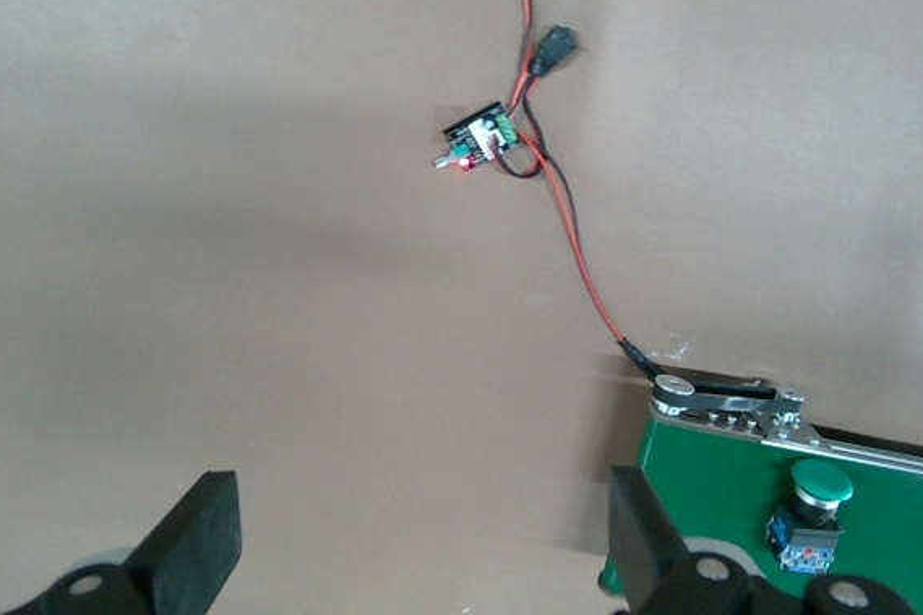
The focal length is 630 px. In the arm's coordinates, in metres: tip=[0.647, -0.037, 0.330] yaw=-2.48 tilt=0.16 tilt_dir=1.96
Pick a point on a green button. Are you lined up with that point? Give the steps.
Green button: at (816, 477)
Spot straight below the gripper: (473, 220)
Error right in the image ≈ 0.247 m
Error up in the image ≈ -0.177 m
Image right, in the arm's axes = (cos(yaw), sin(yaw)) = (cos(-2.48), sin(-2.48)) = (-0.789, -0.614)
Image up, in the arm's axes = (-sin(yaw), cos(yaw)) = (0.614, -0.789)
Move = error right * image right + error up * image up = 0.247 * (-0.789, -0.614) + (-0.177) * (0.614, -0.789) = (-0.304, -0.012) m
New position = tip + move = (0.647, -0.037) + (-0.304, -0.012) = (0.343, -0.049) m
Distance to move = sqrt((-0.304)^2 + (-0.012)^2) = 0.304 m
Lined up (within 0.02 m)? 0.304 >= 0.02, so no
